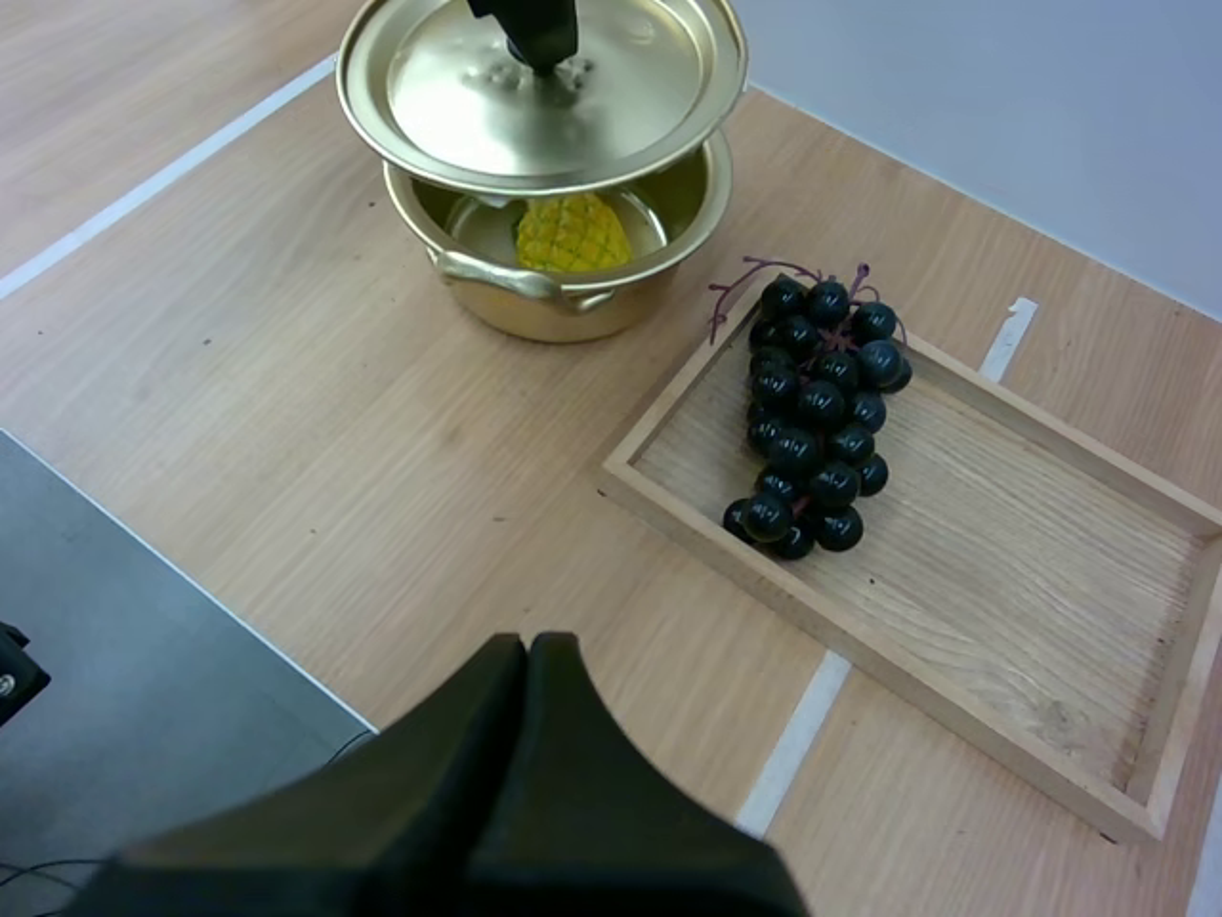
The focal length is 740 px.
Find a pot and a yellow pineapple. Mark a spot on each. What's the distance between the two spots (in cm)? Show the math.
Pot: at (669, 209), depth ~ 38.3 cm
Yellow pineapple: at (569, 234), depth ~ 35.9 cm
Difference across the image ~ 5.4 cm
Depth difference = 38.3 - 35.9 = 2.4 cm
Distance = sqrt(difference across the image**2 + depth difference**2) = sqrt(5.4**2 + 2.4**2) = 5.9 cm
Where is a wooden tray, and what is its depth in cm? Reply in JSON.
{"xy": [1028, 593], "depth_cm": 33.6}
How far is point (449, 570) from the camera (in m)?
0.329
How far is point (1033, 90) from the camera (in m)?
0.400
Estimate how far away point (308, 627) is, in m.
0.312
